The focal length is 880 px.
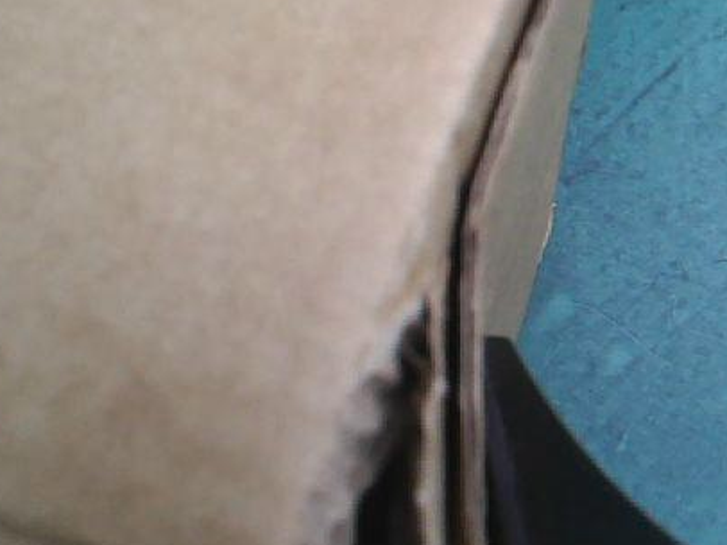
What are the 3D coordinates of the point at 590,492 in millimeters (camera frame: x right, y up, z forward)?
(21, -20, 84)

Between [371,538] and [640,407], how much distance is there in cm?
18.5

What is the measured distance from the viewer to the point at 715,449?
24.0 centimetres

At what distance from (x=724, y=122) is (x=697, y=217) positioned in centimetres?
3.2

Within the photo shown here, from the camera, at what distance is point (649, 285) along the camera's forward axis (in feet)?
0.826

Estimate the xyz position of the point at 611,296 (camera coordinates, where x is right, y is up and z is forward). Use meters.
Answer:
(0.071, -0.007, 0.252)

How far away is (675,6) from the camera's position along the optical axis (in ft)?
0.882

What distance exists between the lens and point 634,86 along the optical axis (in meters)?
0.265

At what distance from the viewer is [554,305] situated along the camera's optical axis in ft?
0.835

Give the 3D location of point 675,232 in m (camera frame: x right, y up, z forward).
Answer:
(0.091, 0.012, 0.254)

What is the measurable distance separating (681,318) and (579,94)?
0.074 metres

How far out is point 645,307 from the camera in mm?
251

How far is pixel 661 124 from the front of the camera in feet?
0.858

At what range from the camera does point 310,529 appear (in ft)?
0.257

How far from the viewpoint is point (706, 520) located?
23.7 centimetres
